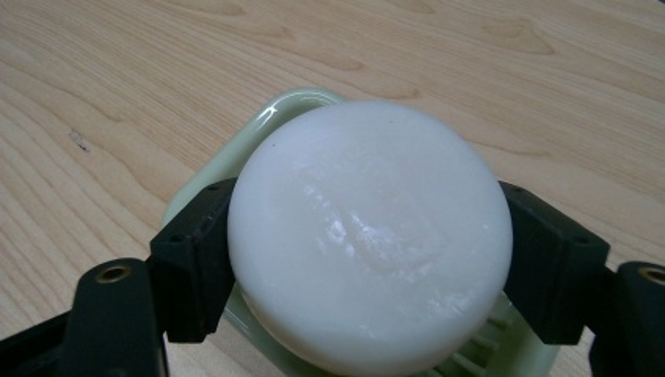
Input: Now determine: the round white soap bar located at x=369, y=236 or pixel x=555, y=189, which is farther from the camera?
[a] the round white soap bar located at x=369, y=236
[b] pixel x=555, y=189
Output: [b]
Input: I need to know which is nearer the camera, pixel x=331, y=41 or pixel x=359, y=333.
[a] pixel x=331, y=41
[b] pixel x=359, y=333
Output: [b]
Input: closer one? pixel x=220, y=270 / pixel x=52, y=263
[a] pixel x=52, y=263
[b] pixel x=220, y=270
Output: [b]
